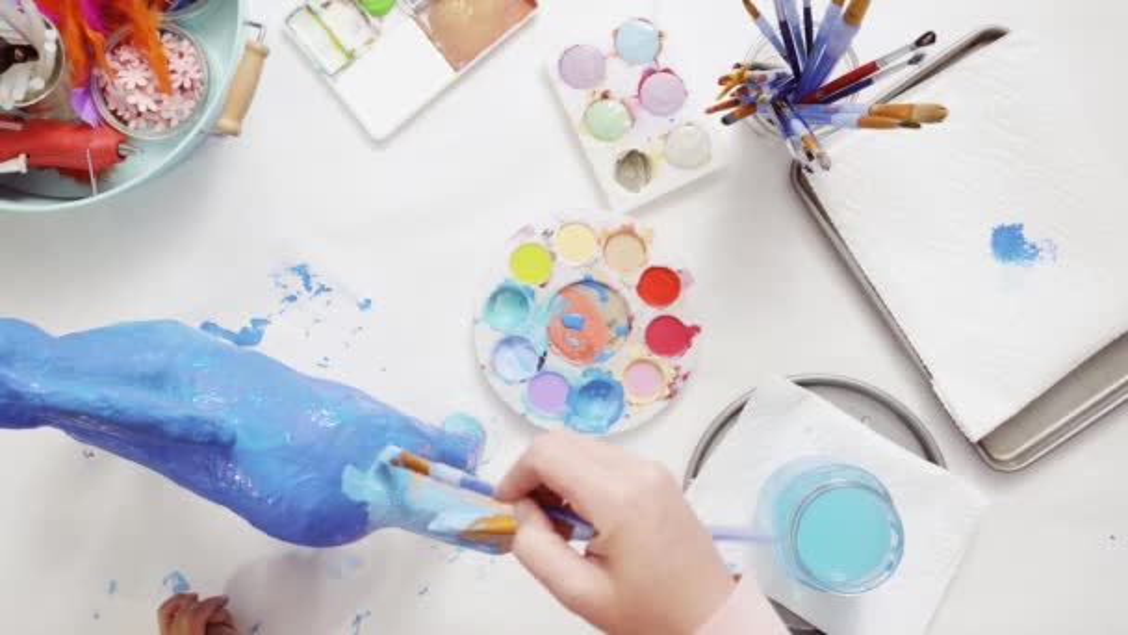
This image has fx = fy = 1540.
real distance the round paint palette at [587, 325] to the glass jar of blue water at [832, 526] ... 22.6 centimetres
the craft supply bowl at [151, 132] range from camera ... 108.4 centimetres
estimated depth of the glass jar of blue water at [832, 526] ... 103.7 centimetres
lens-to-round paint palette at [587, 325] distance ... 111.4 centimetres
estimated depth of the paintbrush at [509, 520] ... 90.1 centimetres
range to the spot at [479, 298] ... 111.9 centimetres
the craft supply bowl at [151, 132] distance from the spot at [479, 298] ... 26.0 centimetres
